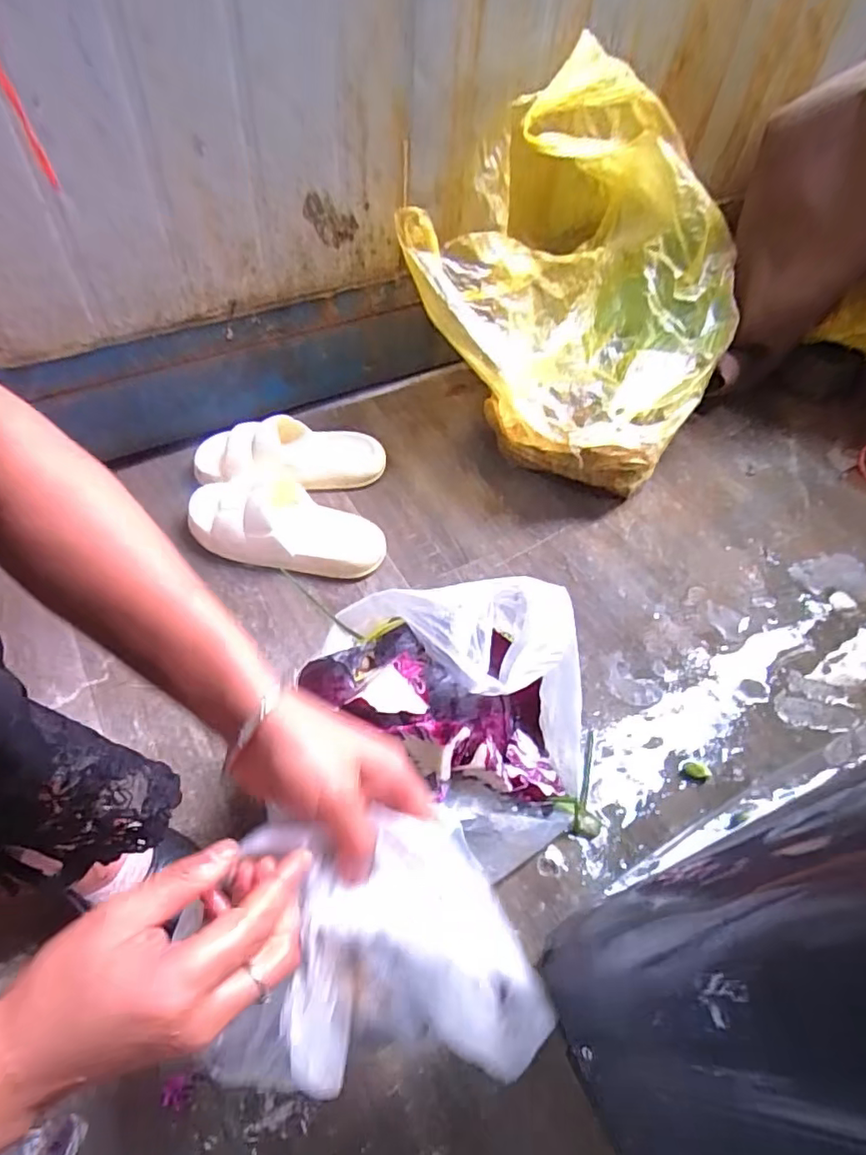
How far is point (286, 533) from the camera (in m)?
0.664
